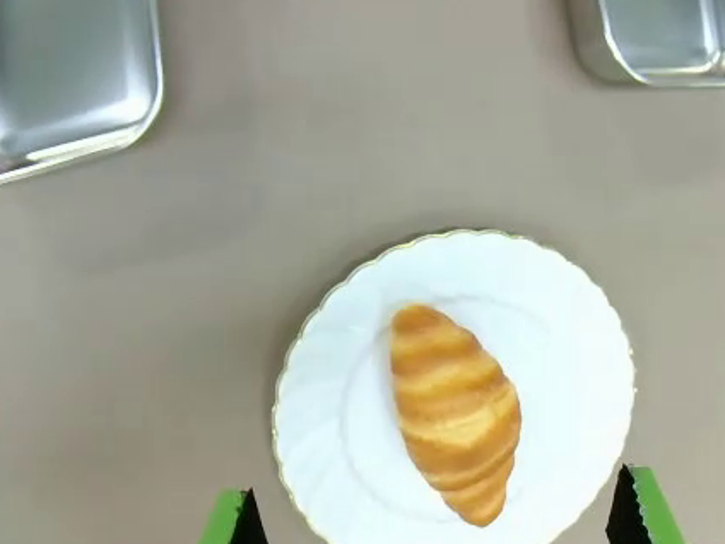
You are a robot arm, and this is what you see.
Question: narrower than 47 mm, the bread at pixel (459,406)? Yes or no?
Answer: No

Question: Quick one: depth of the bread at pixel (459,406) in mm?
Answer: Roughly 325 mm

